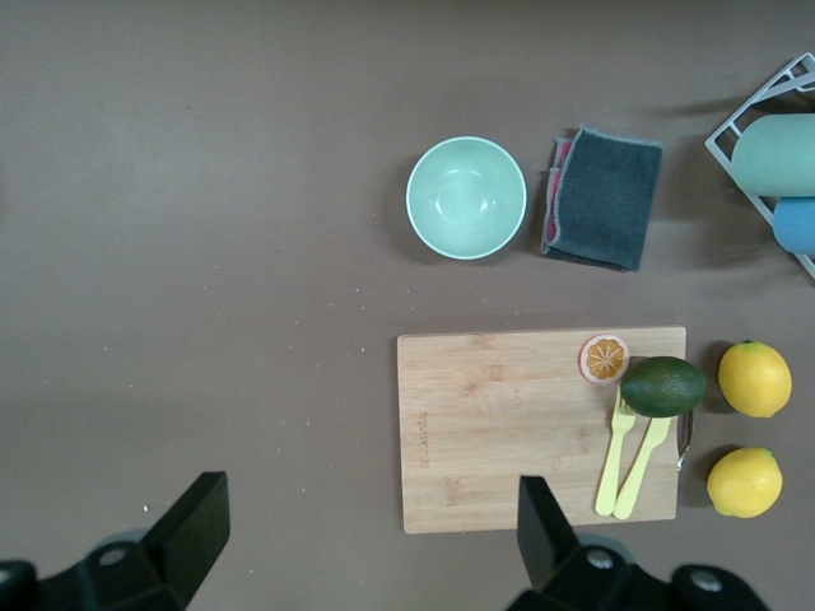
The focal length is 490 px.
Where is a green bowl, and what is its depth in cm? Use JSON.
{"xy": [465, 185], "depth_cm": 52.5}
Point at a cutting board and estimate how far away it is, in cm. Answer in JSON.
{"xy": [499, 407], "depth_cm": 56.0}
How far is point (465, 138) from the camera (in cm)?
48.0
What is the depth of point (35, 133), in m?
0.52
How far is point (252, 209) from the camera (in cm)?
53.5
